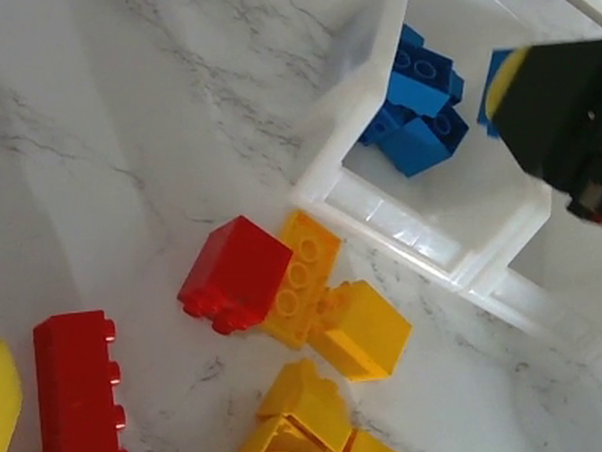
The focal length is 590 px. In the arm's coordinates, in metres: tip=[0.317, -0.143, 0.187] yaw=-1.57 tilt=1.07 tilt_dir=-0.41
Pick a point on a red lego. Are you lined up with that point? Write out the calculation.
Red lego: pixel (76, 425)
Spot straight below the gripper: (68, 410)
Offset right in the image: about 0.004 m
Offset up in the image: about -0.005 m
Image right, in the arm's axes = (cos(yaw), sin(yaw)) = (cos(-1.57), sin(-1.57)) = (0.001, -1.000)
Image up, in the arm's axes = (-sin(yaw), cos(yaw)) = (1.000, 0.001)
Move = offset right * image right + offset up * image up = 0.004 * (0.001, -1.000) + (-0.005) * (1.000, 0.001) = (-0.005, -0.004) m
New position = tip + move = (0.317, -0.143) + (-0.005, -0.004) = (0.312, -0.147) m
Distance to move = sqrt((-0.005)^2 + (-0.004)^2) = 0.006 m
Lined up (within 0.02 m)? 0.006 < 0.02, so yes
